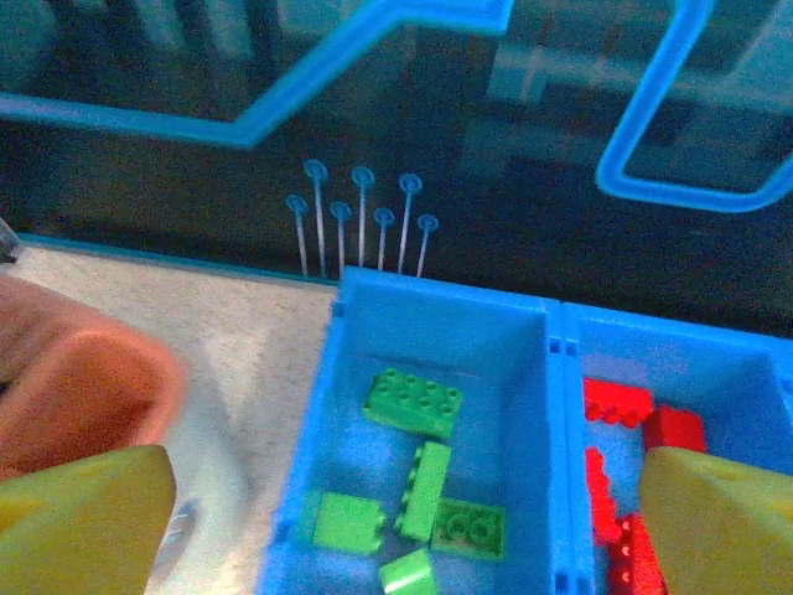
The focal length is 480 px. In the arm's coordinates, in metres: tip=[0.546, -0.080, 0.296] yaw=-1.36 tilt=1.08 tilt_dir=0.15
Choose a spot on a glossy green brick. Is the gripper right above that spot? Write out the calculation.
Glossy green brick: at (405, 575)
Going straight down, the gripper lands at: (360, 584)
Gap right in the picture: about 0.027 m
Gap up in the picture: about 0.003 m
Picture right, in the arm's axes = (cos(yaw), sin(yaw)) = (cos(-1.36), sin(-1.36)) = (0.209, -0.978)
Picture up, in the arm's axes = (-sin(yaw), cos(yaw)) = (0.978, 0.209)
Move = gap right * picture right + gap up * picture up = 0.027 * (0.209, -0.978) + 0.003 * (0.978, 0.209) = (0.009, -0.026) m
New position = tip + move = (0.546, -0.080) + (0.009, -0.026) = (0.555, -0.106) m
Distance to move = sqrt(0.009^2 + (-0.026)^2) = 0.028 m
Lined up (within 0.02 m)? 0.028 >= 0.02, so no
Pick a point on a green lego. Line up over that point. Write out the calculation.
Green lego: at (411, 403)
Going straight down, the gripper lands at: (360, 584)
Gap right in the picture: about 0.031 m
Gap up in the picture: about 0.118 m
Picture right, in the arm's axes = (cos(yaw), sin(yaw)) = (cos(-1.36), sin(-1.36)) = (0.209, -0.978)
Picture up, in the arm's axes = (-sin(yaw), cos(yaw)) = (0.978, 0.209)
Move = gap right * picture right + gap up * picture up = 0.031 * (0.209, -0.978) + 0.118 * (0.978, 0.209) = (0.122, -0.006) m
New position = tip + move = (0.546, -0.080) + (0.122, -0.006) = (0.668, -0.086) m
Distance to move = sqrt(0.122^2 + (-0.006)^2) = 0.122 m
Lined up already (within 0.02 m)? 0.122 >= 0.02, so no
